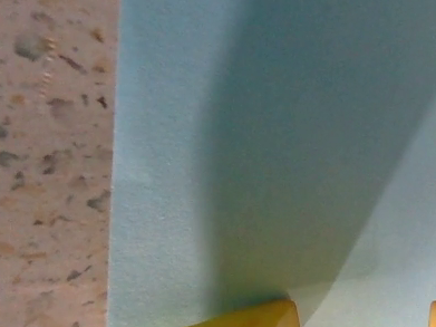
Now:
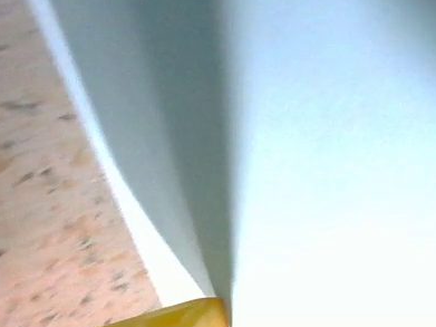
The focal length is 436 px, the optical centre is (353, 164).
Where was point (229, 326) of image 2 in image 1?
moved
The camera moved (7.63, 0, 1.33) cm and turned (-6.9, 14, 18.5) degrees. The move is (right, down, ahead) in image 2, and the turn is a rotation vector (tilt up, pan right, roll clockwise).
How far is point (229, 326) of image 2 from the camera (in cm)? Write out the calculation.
Match in image 1: it moved, so can't triangulate
Estimated depth ~ 9.5 cm
